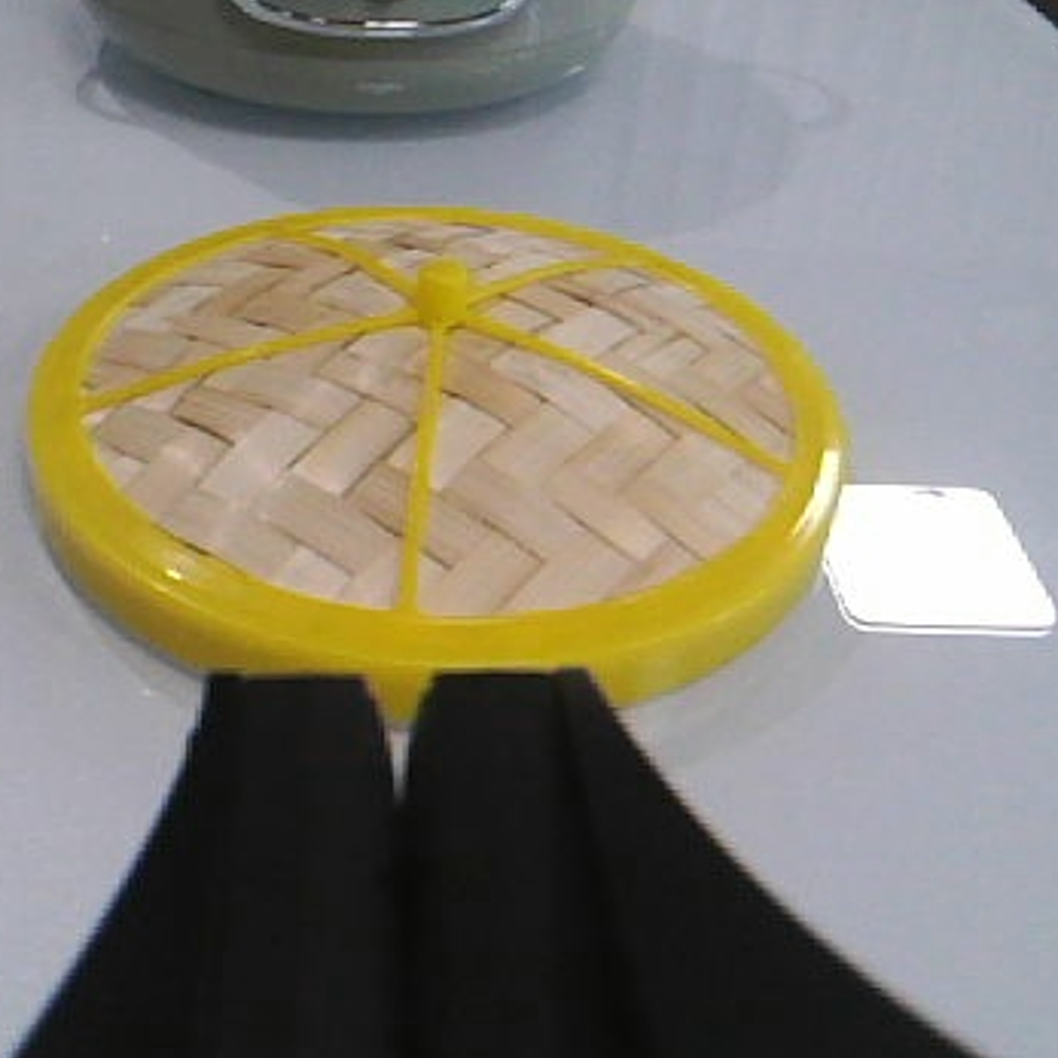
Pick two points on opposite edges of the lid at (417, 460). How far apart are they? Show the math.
Physical span ≈ 20.7 cm
Opposite edges: (38, 484), (838, 434)
Apparent span = √((838 − 38)² + (484 − 434)²) = 802 px
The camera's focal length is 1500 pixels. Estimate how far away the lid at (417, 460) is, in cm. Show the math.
Depth = focal length × physical span ÷ apparent span = 1500 × 20.7 ÷ 802 = 38.7 cm
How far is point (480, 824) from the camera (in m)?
0.093
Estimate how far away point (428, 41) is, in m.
0.557
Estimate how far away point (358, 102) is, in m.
0.575
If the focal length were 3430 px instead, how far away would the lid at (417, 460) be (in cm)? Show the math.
Depth = focal length × physical span ÷ apparent span = 3430 × 20.7 ÷ 802 = 88.5 cm
